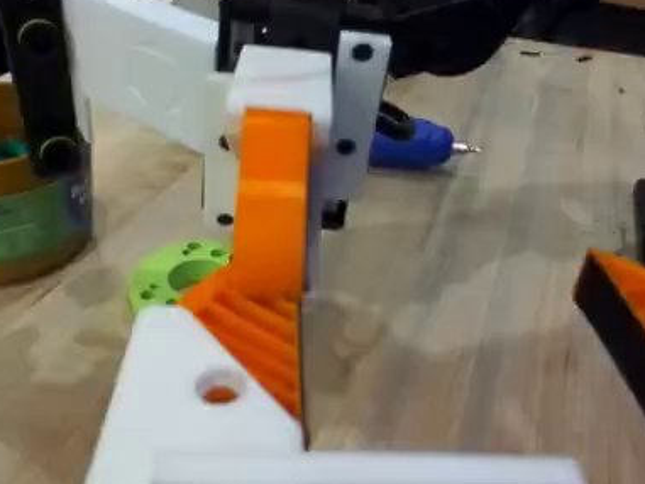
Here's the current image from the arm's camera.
Query: Compute the depth of pixel (234, 273) in camera coordinates. Reply in plain English.
Result: The distance from the camera to pixel (234, 273) is 164 millimetres.
Query: Compute the depth of the holder located at (14, 231) in camera coordinates. Reply in plain English.
Result: The distance from the camera to the holder located at (14, 231) is 392 millimetres.
Query: Compute the depth of pixel (622, 363) in camera coordinates. Reply in plain English.
Result: The distance from the camera to pixel (622, 363) is 177 millimetres.
Query: Compute the depth of the lime-green disc located at (171, 275) in camera coordinates. Reply in plain English.
Result: The distance from the camera to the lime-green disc located at (171, 275) is 414 millimetres.
Query: Compute the depth of pixel (183, 236) in camera coordinates. Reply in plain English.
Result: The distance from the camera to pixel (183, 236) is 479 millimetres.
